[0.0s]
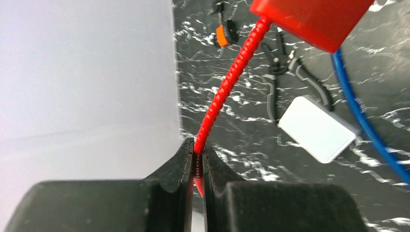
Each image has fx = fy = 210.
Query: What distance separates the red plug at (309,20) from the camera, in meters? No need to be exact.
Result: approximately 0.07 m
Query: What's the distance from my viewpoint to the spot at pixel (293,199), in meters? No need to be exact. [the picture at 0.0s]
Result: approximately 0.03 m
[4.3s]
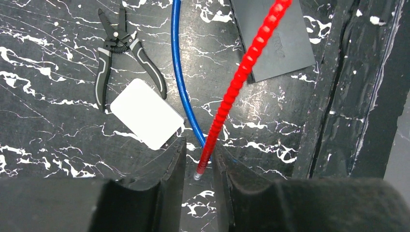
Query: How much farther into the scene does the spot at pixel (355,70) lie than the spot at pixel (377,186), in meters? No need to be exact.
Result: approximately 0.32 m
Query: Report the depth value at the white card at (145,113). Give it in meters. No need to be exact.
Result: approximately 0.33 m
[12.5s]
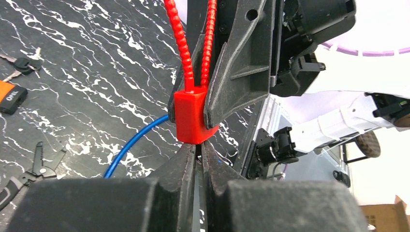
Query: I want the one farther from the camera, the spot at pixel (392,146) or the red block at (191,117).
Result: the spot at pixel (392,146)
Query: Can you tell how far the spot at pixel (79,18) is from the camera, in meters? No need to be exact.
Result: approximately 0.49 m
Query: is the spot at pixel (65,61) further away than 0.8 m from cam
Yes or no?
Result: no
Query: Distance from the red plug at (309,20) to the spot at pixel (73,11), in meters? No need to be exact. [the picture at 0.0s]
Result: approximately 0.57 m
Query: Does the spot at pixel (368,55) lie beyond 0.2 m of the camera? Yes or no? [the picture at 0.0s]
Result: yes
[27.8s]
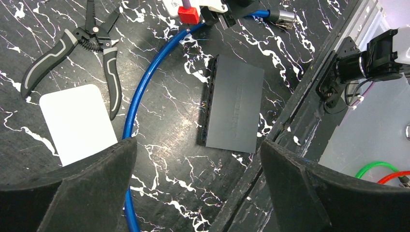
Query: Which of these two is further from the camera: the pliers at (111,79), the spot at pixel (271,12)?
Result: the spot at pixel (271,12)
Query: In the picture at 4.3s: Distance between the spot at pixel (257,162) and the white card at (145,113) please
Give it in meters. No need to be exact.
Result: approximately 0.20 m
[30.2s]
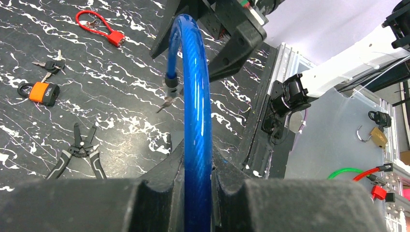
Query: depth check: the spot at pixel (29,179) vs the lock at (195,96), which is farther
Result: the spot at pixel (29,179)
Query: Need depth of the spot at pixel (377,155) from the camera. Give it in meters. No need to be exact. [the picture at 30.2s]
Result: approximately 0.75 m
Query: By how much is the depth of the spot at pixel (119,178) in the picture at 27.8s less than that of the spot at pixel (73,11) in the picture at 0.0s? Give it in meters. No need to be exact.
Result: 0.37 m
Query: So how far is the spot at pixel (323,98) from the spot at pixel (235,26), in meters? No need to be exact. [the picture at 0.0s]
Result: approximately 0.24 m
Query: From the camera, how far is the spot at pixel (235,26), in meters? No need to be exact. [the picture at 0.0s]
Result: approximately 0.45 m
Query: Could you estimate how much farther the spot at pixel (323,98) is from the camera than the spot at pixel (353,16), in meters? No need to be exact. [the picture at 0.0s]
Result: approximately 0.26 m
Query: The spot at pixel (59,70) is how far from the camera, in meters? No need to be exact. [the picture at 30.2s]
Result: approximately 0.49 m
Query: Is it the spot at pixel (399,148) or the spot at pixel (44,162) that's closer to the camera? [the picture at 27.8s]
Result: the spot at pixel (44,162)
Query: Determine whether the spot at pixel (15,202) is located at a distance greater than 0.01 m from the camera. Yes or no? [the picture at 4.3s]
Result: yes
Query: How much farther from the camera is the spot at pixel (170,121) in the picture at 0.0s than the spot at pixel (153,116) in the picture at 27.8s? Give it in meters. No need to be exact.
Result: 0.36 m
